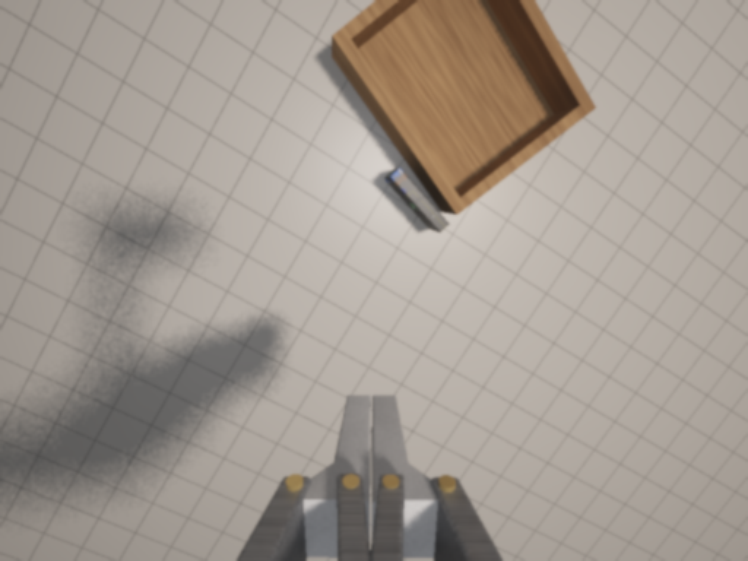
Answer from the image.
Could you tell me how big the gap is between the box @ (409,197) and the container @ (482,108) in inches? 0.3
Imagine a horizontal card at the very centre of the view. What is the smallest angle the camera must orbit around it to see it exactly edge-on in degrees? 77
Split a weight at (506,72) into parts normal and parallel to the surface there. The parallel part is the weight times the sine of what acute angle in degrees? 0
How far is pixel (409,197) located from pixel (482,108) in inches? 3.8
